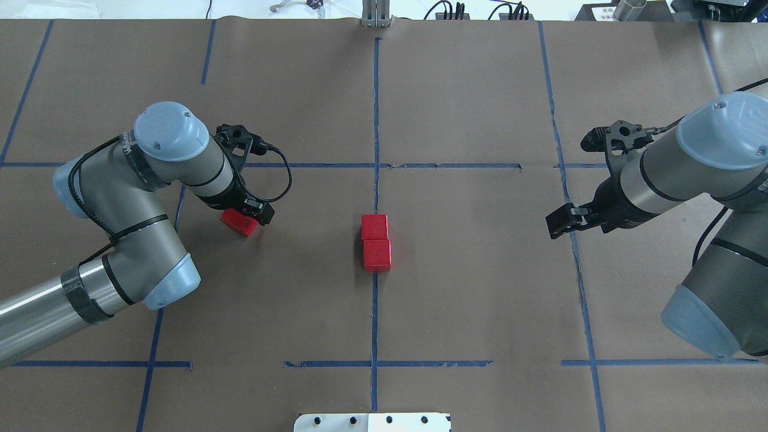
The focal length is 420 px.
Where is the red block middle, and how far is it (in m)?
(374, 225), 0.794 m
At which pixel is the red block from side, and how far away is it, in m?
(377, 252), 0.779 m
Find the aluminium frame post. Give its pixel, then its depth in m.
(375, 13), 0.992 m
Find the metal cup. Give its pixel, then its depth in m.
(626, 10), 1.078 m
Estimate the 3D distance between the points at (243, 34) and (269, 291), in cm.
63.5
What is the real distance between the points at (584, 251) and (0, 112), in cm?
129.0
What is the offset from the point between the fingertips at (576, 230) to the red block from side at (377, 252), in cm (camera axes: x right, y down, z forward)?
-33.1, 4.5, 8.8
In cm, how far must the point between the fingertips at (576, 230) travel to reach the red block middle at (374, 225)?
35.2
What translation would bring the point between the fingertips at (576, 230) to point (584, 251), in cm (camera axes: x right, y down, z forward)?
7.8, 4.7, 13.8
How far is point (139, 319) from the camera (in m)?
0.78
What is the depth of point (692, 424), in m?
0.73
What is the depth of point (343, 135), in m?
0.93
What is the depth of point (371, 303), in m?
0.79
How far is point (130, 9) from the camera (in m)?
1.19
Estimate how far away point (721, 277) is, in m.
0.43
